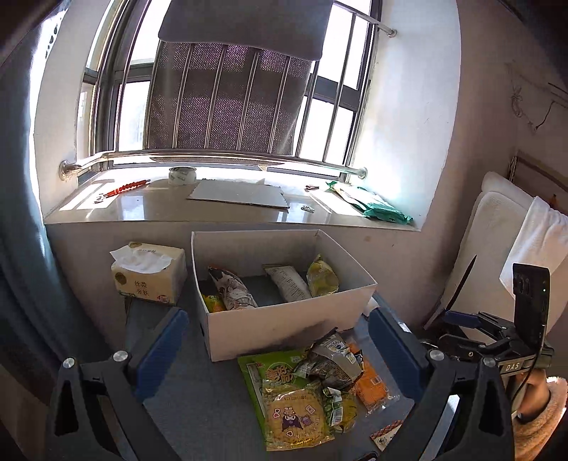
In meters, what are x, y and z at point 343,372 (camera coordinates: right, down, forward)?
(0.084, 0.169, 0.245)

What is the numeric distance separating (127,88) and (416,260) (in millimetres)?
1386

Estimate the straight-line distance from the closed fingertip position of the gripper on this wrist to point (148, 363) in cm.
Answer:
8.4

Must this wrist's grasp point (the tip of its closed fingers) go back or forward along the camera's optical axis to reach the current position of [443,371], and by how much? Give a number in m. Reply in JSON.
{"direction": "back", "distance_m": 0.079}

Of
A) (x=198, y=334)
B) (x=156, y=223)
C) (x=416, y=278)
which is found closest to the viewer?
(x=198, y=334)

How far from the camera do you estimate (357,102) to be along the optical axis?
86.8 cm

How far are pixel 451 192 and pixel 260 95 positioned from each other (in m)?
0.833

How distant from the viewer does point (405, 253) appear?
720 millimetres

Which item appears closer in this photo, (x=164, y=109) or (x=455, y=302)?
(x=164, y=109)

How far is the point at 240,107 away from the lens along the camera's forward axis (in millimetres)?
704

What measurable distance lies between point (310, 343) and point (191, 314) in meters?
0.221

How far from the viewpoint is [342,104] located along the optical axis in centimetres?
86.0

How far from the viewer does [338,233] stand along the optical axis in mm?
568

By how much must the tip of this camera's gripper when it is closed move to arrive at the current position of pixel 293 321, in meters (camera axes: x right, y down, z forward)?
(0.019, 0.075, 0.166)

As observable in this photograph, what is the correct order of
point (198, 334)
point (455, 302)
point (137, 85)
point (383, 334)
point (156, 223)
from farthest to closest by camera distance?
point (455, 302) → point (137, 85) → point (156, 223) → point (198, 334) → point (383, 334)

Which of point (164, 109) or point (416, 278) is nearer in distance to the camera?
point (164, 109)

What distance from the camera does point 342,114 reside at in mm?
893

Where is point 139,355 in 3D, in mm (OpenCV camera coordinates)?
(-54, 42, 63)

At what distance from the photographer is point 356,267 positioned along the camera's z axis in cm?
40.1

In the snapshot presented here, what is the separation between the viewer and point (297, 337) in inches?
12.77

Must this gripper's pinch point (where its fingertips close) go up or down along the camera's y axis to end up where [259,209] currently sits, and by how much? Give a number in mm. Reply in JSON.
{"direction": "up", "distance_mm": 126}

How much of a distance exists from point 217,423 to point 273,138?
89.7 centimetres

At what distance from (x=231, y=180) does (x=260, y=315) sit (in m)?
0.594

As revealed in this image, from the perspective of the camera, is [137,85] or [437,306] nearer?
[137,85]

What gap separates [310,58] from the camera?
0.604m

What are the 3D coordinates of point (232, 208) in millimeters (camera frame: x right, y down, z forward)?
(-117, -89, 523)

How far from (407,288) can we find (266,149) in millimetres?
866
